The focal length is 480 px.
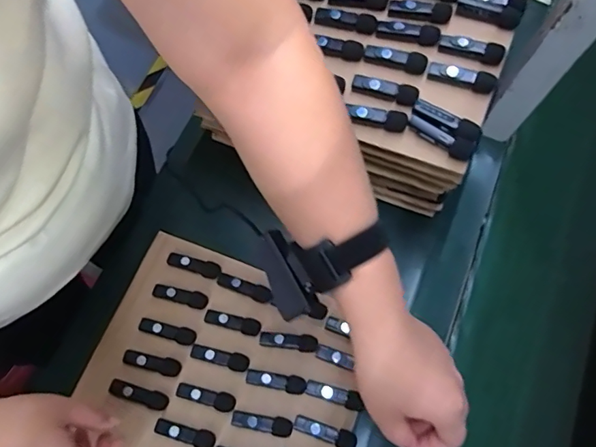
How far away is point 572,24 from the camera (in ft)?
1.436

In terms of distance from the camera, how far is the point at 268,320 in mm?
543

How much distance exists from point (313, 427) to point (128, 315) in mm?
244

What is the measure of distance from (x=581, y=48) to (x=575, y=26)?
26 millimetres

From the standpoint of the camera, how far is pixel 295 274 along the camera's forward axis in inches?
14.52

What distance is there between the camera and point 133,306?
55.4 centimetres

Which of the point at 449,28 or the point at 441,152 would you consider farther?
the point at 449,28

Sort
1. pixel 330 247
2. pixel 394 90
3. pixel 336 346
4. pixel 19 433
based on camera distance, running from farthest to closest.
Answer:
pixel 336 346 → pixel 394 90 → pixel 19 433 → pixel 330 247

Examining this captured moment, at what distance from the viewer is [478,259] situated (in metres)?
0.598

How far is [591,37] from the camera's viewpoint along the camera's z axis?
43.8 cm

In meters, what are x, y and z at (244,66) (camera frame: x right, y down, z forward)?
(-0.032, -0.093, 0.283)

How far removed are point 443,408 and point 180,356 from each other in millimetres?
305

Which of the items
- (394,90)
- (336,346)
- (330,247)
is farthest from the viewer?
(336,346)

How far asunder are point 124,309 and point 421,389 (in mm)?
364

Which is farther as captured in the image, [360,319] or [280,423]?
[280,423]

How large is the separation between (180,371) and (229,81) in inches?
13.94

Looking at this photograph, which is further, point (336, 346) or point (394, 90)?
point (336, 346)

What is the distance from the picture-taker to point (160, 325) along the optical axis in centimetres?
54.3

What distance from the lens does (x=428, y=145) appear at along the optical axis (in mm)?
450

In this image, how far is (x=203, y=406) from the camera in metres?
0.513

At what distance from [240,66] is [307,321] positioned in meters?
0.337

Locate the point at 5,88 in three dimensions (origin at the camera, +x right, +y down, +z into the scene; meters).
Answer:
(-0.146, -0.067, 0.238)

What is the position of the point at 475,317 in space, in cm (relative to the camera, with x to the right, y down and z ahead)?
(21.3, 11.2, 57.2)
